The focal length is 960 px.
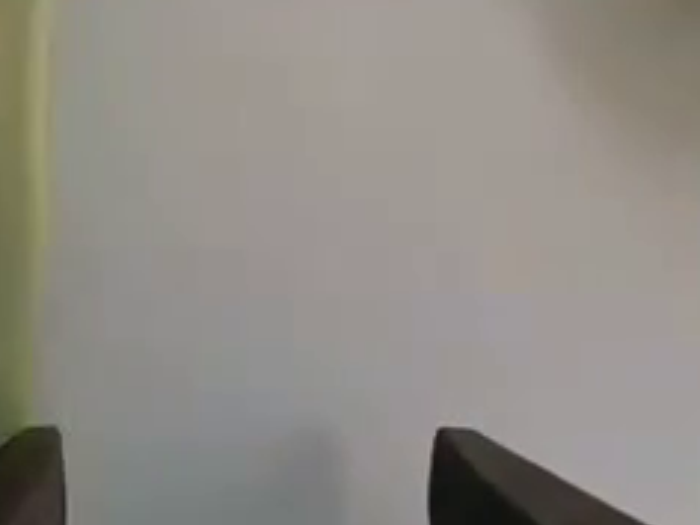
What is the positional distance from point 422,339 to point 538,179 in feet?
0.095

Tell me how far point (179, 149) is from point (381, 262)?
1.30 inches

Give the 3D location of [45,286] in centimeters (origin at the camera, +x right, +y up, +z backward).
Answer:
(-4.1, -0.3, -12.5)

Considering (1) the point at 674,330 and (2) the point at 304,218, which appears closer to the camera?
(2) the point at 304,218

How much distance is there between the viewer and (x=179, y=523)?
13.2 cm

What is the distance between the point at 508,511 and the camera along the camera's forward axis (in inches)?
3.47

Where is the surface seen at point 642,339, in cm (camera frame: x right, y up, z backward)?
(4.3, -1.2, -15.5)

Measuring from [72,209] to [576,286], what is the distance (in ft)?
0.247

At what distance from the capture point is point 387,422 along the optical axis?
0.142 m

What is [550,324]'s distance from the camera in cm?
15.0

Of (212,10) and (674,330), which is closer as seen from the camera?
(212,10)

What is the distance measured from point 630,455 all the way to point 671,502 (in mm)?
11

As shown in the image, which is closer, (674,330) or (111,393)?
(111,393)

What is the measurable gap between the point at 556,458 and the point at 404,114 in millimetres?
56

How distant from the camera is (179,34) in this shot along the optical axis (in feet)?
0.427

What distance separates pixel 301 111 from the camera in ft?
0.446

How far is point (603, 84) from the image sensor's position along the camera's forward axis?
15.1 cm

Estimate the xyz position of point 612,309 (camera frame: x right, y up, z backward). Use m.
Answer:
(0.038, -0.007, -0.153)

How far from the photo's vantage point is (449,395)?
14.5cm

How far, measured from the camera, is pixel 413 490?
14.4 cm
